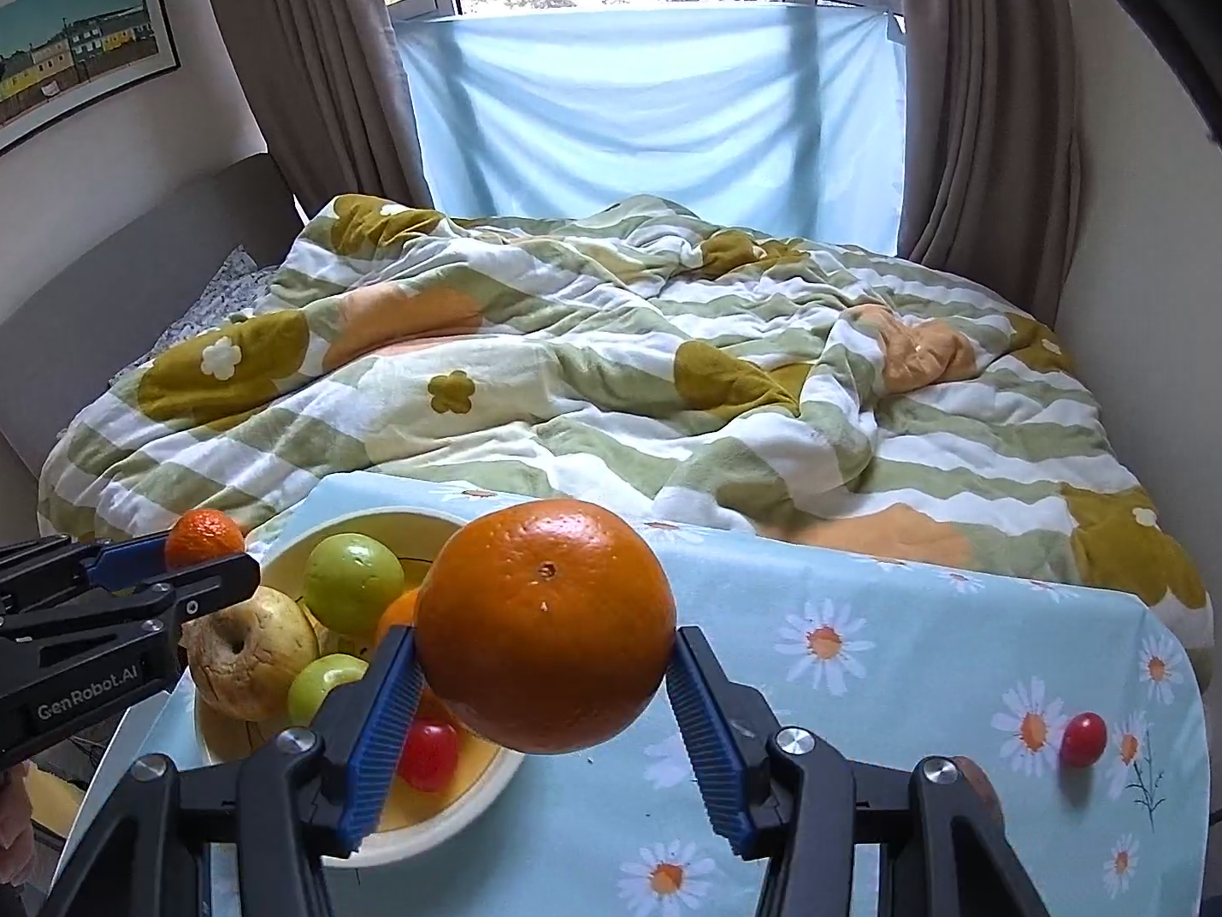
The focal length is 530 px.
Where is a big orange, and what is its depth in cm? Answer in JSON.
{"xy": [546, 614], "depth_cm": 9.4}
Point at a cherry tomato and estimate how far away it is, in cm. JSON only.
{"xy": [427, 760], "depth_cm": 20.6}
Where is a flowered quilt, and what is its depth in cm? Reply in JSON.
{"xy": [641, 359], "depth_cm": 65.4}
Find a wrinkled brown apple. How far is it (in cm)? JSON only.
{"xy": [247, 653], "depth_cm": 21.6}
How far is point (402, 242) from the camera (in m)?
0.855
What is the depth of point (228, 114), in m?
1.014
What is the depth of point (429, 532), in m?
0.292
